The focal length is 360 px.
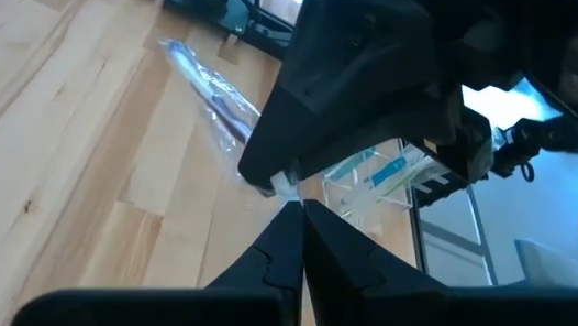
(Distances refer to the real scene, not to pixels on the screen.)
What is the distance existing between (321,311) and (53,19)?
0.423m

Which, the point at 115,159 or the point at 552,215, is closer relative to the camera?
the point at 115,159

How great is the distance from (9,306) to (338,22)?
0.277 m

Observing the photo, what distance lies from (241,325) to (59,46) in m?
0.412

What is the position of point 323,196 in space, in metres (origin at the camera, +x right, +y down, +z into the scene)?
(0.042, 0.040, 0.439)

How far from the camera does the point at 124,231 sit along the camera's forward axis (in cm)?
29.7

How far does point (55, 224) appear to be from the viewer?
272mm

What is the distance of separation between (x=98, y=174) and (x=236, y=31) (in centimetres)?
27.3

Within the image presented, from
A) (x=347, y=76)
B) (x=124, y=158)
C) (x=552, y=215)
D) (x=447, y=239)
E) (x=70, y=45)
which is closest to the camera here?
(x=347, y=76)

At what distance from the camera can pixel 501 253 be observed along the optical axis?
2119mm

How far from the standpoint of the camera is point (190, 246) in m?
0.322

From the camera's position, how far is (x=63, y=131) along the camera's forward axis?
31.0cm

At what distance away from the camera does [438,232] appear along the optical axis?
75.26 inches

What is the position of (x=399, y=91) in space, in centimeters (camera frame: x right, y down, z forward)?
(4.2, -2.7, 13.8)

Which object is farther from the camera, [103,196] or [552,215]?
[552,215]

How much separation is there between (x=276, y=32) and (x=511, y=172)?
528mm

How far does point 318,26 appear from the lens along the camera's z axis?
13.2 cm

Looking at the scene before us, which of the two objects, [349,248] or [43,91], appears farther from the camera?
[43,91]

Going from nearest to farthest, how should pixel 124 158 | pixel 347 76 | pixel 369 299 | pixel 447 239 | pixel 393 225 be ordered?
pixel 369 299
pixel 347 76
pixel 124 158
pixel 393 225
pixel 447 239

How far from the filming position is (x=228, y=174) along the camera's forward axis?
382 mm

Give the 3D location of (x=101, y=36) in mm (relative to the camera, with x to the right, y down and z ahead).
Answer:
(-210, -141, 383)

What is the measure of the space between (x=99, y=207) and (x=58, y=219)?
3.1cm

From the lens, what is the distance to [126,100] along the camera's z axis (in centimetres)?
36.0
